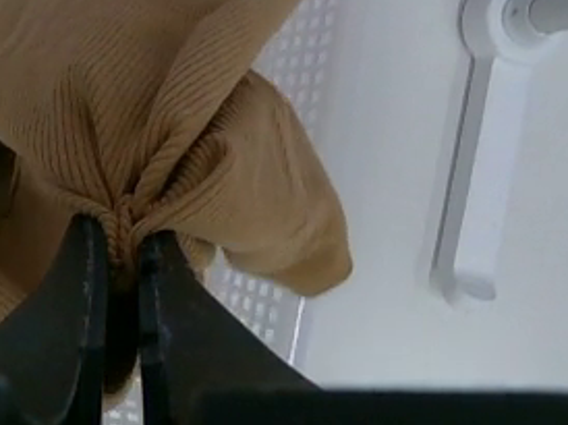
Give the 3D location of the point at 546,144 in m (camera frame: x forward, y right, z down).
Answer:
(0.569, 0.171, -0.047)

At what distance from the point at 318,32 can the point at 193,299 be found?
350 millimetres

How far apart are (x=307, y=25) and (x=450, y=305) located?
0.213 m

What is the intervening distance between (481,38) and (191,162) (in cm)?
42.3

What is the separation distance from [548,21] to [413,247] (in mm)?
161

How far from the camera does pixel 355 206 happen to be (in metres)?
0.532

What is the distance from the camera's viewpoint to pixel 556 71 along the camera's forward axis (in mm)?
568

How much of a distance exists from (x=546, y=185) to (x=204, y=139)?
0.464 meters

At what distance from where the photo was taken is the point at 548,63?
566 millimetres

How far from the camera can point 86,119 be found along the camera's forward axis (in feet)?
0.485

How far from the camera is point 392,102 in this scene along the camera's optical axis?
21.05 inches

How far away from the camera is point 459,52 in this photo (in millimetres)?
546

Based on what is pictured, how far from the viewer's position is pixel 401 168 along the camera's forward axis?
0.539 meters

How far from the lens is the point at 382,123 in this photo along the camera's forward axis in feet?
1.751

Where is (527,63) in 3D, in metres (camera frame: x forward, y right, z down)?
(0.534, 0.151, -0.095)

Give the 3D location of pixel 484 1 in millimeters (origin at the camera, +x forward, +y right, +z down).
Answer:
(525, 125, -134)

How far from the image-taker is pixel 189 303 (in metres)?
0.100

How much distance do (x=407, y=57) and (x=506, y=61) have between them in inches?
2.38
